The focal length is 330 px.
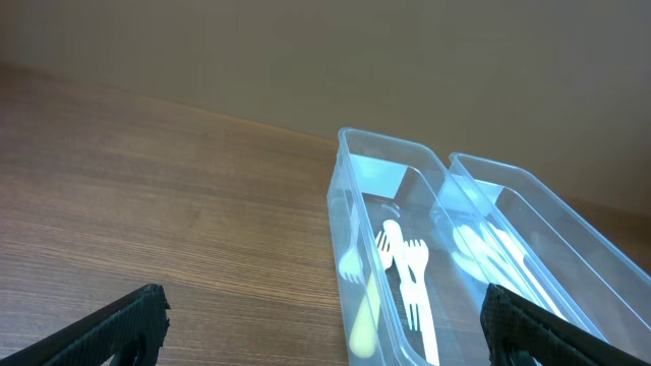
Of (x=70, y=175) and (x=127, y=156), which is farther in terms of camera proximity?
(x=127, y=156)

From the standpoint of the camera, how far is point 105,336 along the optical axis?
7.0 centimetres

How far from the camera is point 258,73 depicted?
0.574m

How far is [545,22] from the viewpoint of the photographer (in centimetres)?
52.9

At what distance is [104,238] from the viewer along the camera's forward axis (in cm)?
30.5

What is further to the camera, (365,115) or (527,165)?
(527,165)

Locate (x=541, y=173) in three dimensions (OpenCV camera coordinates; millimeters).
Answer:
(450, -23, 687)

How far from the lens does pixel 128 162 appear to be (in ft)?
1.346

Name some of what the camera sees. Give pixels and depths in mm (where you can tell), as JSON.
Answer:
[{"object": "fork container", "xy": [341, 203]}, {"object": "spoon container", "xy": [570, 220], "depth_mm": 400}]

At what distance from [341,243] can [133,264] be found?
20.0cm

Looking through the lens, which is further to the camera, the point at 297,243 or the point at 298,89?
the point at 298,89

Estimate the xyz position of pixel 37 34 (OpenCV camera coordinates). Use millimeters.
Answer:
(-471, -244, 532)

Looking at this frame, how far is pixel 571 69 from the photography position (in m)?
0.571

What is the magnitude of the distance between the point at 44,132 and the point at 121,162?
0.113m

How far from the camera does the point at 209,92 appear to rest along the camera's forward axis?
1.930 feet

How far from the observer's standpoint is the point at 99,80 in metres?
0.572

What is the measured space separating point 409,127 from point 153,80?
1.544 ft

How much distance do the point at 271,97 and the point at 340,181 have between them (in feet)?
0.927
